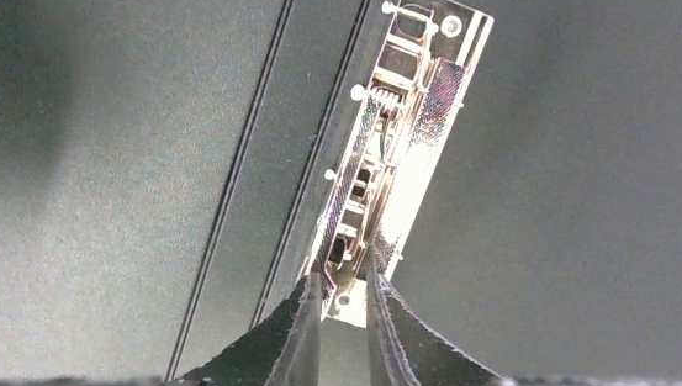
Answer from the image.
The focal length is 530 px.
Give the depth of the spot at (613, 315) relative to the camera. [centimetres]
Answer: 17.7
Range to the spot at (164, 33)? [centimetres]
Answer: 14.7
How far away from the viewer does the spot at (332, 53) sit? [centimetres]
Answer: 15.2
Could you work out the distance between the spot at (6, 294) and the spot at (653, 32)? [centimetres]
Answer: 20.7
